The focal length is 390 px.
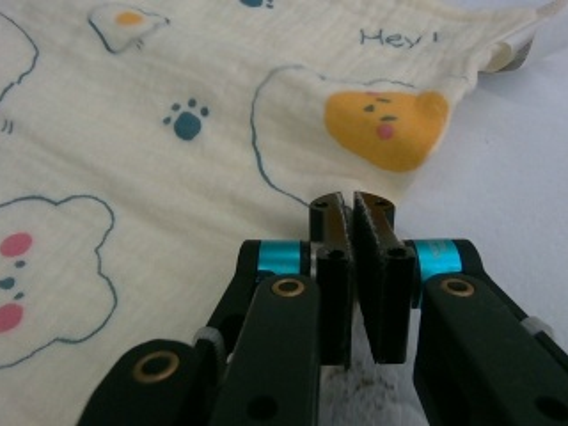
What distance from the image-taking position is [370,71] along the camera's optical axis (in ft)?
0.492

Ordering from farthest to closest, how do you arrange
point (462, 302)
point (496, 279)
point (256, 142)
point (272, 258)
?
1. point (256, 142)
2. point (496, 279)
3. point (272, 258)
4. point (462, 302)

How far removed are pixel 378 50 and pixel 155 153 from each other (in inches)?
3.84

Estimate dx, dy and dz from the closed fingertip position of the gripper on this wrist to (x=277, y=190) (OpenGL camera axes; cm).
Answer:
(-1.8, 1.4, -1.3)

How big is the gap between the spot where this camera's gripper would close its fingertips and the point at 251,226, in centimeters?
2.7

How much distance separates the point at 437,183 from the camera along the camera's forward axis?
0.124m

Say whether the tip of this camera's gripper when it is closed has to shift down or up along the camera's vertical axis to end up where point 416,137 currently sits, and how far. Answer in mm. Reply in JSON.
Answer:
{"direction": "up", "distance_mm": 31}

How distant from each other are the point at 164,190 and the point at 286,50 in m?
0.078

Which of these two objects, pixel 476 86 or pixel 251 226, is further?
pixel 476 86

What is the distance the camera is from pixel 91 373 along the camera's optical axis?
0.101m

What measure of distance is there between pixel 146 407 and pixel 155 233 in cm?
7.6

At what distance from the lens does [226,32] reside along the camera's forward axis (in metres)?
0.165

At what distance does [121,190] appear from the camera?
0.128m

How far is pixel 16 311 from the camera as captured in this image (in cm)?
11.0

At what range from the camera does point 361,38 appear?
160mm

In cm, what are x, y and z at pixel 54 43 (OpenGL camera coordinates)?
(-9.6, 7.1, -16.6)

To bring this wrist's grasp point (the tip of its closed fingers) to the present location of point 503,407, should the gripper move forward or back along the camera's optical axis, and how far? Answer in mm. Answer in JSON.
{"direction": "back", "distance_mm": 68}

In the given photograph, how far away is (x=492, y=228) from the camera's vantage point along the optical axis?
115 mm

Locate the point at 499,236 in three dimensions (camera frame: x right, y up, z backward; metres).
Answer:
(0.066, -0.007, -0.113)

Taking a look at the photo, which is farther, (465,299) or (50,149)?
(50,149)

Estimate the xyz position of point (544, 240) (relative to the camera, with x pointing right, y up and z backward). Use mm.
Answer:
(79, -8, -112)

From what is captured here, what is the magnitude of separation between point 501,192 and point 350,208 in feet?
0.184

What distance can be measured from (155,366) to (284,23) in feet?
0.500

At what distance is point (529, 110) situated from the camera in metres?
0.137

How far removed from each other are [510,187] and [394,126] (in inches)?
1.69

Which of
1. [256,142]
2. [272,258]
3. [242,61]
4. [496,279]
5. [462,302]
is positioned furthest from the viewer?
[242,61]

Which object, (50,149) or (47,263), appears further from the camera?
(50,149)
